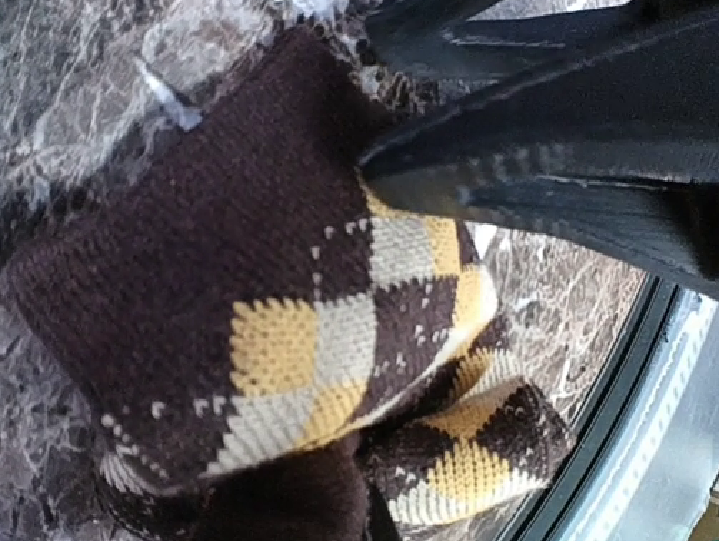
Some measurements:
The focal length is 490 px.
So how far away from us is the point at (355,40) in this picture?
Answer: about 9.2 cm
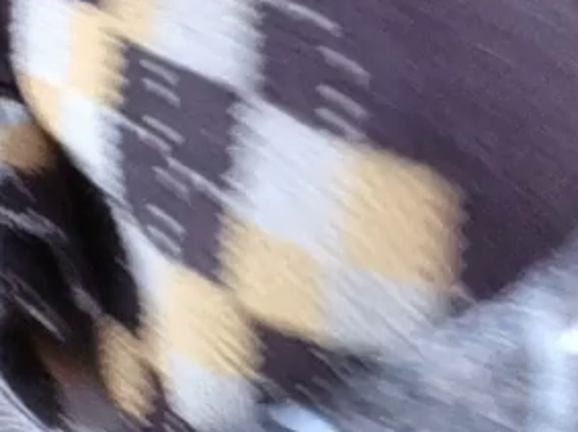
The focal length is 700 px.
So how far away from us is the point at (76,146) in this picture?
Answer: about 9.9 cm
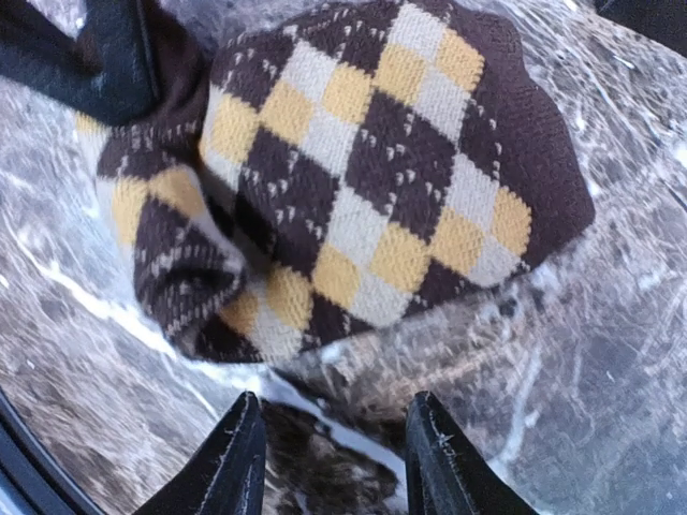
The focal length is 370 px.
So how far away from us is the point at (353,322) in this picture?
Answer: about 8.6 cm
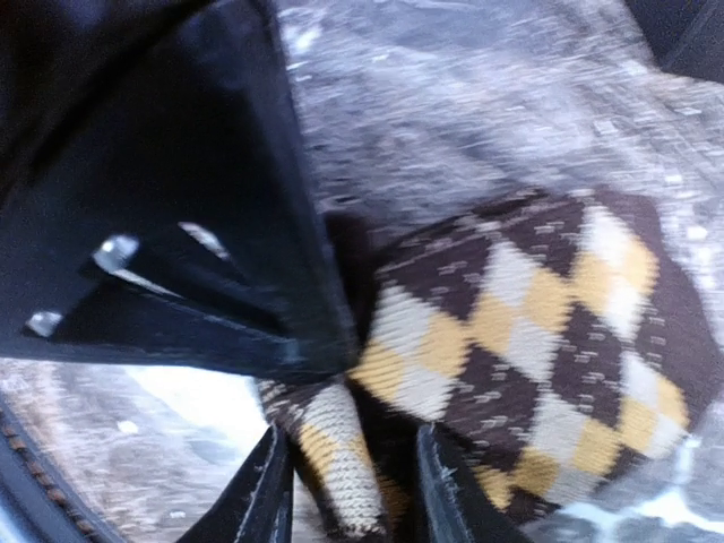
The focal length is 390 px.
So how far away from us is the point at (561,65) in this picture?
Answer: about 11.5 cm
